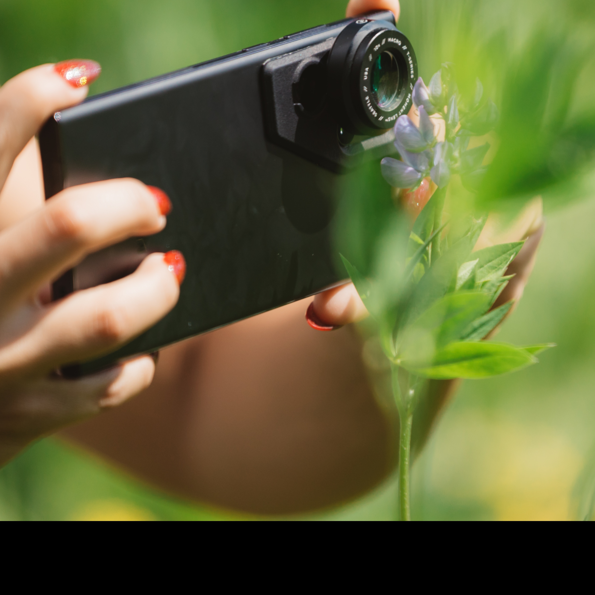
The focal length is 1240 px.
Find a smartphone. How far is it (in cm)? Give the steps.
Location: (237, 166)
Endpoints: (53, 296), (408, 42)
Span in the image = sqrt((408 - 53)**2 + (296 - 42)**2) = 437 px
True span ~ 13.0 cm
Depth = focal length * true span / span in the image = 1240 * 13.0 / 437 = 36.9 cm
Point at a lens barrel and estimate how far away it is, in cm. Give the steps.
Location: (370, 76)
Endpoints: (369, 133), (373, 20)
Span in the image = sqrt((373 - 369)**2 + (133 - 20)**2) = 113 px
True span ~ 3.3 cm
Depth = focal length * true span / span in the image = 1240 * 3.3 / 113 = 36.2 cm
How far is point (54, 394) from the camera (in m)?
0.355
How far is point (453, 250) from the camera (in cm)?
31.8
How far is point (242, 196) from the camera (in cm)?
37.2
